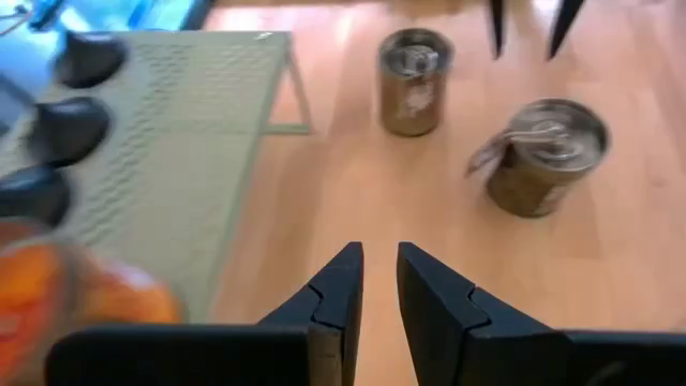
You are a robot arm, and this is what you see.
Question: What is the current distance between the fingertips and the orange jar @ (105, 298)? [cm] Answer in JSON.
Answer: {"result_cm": 11.9}

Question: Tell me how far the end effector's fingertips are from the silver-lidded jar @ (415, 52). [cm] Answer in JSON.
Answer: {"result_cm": 29.4}

